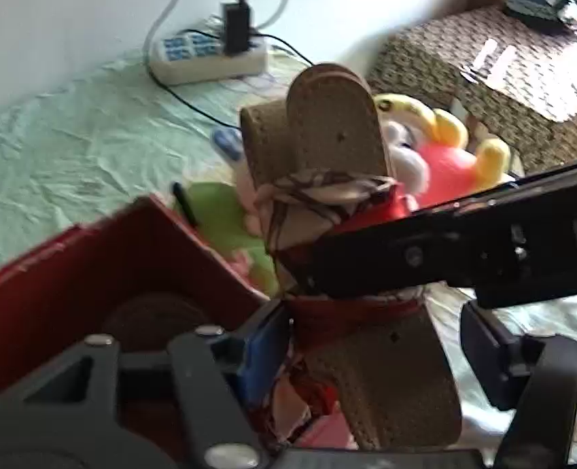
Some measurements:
green bedsheet pixel: 28,157
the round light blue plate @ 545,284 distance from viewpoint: No round light blue plate in this image
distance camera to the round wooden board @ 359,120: Not in the image
